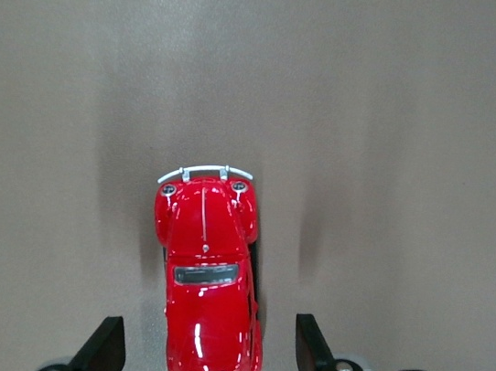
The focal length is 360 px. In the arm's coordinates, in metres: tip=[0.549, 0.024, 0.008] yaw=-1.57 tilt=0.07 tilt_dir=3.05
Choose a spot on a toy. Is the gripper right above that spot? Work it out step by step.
Toy: pixel (208, 291)
Spot straight below the gripper: (211, 327)
Gap right in the picture ~ 0.001 m
Gap up in the picture ~ 0.027 m
Picture right, in the arm's axes = (cos(yaw), sin(yaw)) = (cos(-1.57), sin(-1.57)) = (0.001, -1.000)
Picture up, in the arm's axes = (-sin(yaw), cos(yaw)) = (1.000, 0.001)
Move = gap right * picture right + gap up * picture up = 0.001 * (0.001, -1.000) + 0.027 * (1.000, 0.001) = (0.027, -0.001) m
New position = tip + move = (0.549, 0.024) + (0.027, -0.001) = (0.576, 0.023) m
Distance to move = sqrt(0.027**2 + (-0.001)**2) = 0.027 m
Lined up (within 0.02 m)? 0.027 >= 0.02, so no
